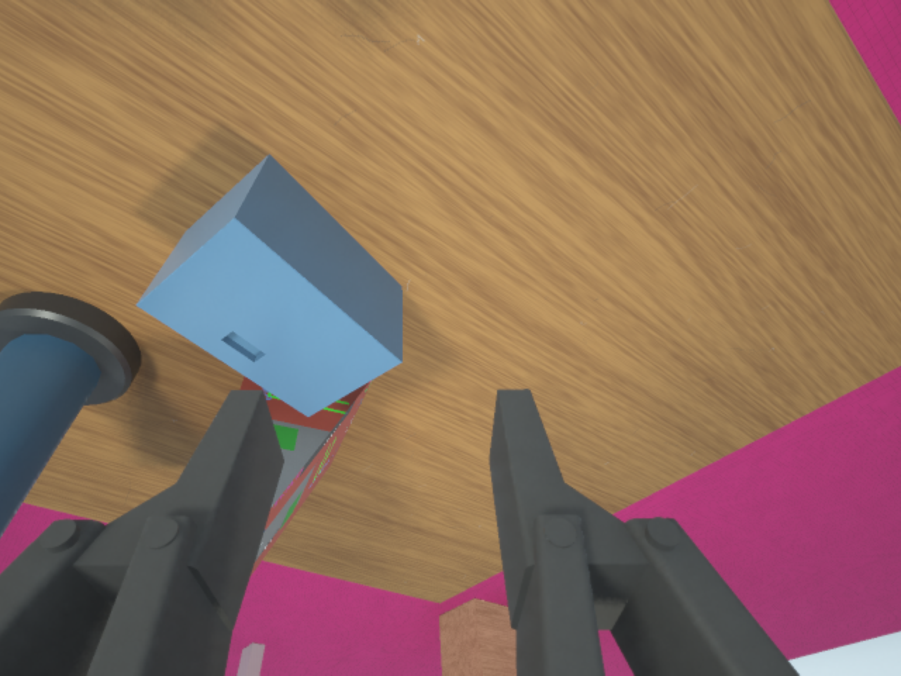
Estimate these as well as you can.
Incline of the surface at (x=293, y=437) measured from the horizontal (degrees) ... 90°
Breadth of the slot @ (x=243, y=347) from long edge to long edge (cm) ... 0.9 cm
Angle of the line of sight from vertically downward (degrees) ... 42°
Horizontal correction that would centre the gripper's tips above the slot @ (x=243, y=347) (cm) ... 11.4 cm
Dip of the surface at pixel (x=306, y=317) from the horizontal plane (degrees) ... 0°
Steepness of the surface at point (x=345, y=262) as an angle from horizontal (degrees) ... 90°
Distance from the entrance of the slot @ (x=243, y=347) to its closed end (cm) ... 0.5 cm
